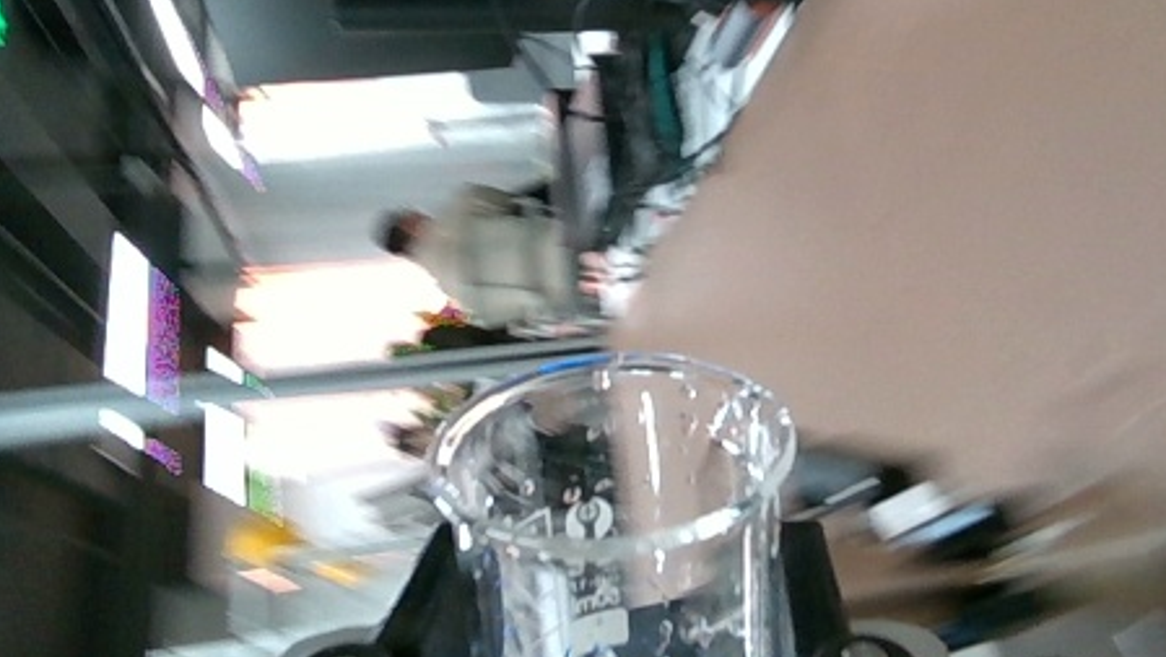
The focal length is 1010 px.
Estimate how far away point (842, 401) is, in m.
0.66
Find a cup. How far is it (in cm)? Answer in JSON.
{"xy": [606, 486], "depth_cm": 16.3}
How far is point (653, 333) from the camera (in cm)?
116.8
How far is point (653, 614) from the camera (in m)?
0.13
